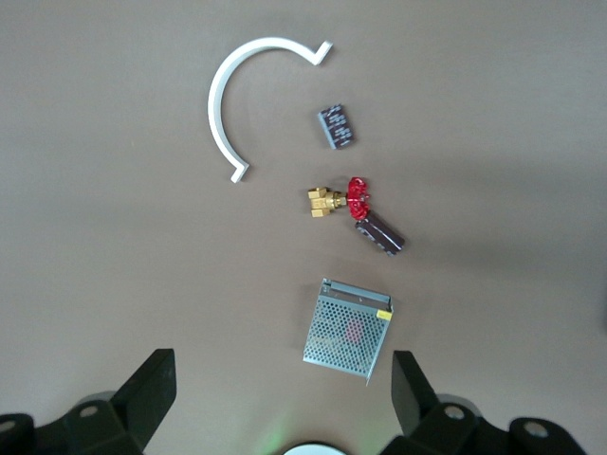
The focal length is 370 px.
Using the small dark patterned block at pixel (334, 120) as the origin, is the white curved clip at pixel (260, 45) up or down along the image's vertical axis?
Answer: up
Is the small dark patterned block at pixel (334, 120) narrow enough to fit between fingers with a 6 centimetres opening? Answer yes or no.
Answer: Yes.
